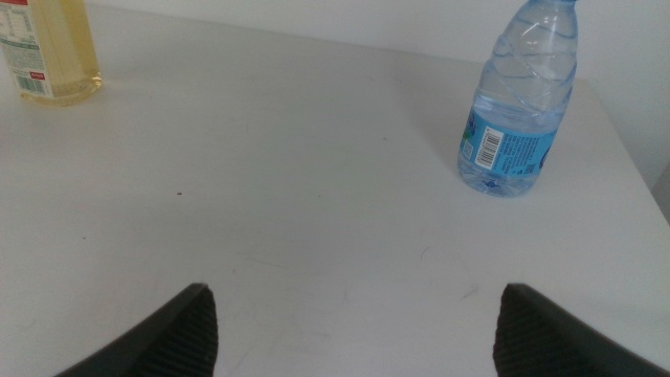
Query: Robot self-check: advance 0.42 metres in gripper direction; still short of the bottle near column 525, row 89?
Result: No.
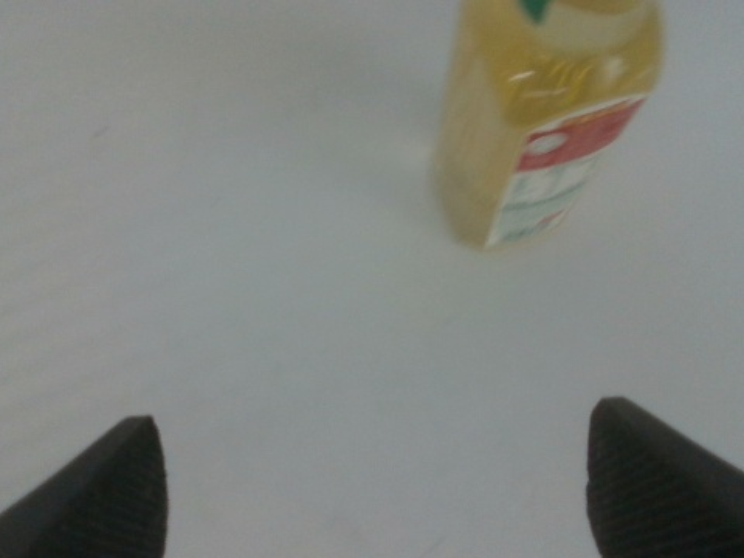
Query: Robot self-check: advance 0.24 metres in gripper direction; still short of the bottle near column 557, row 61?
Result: No.
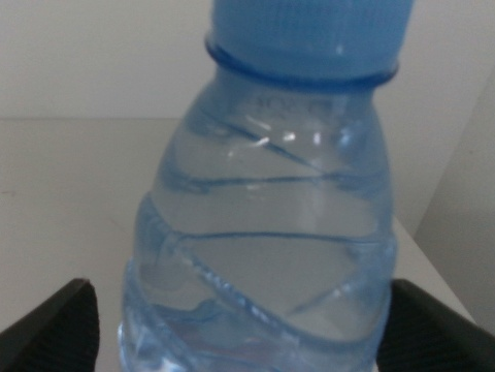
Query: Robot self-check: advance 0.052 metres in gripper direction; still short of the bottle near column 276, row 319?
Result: Yes.
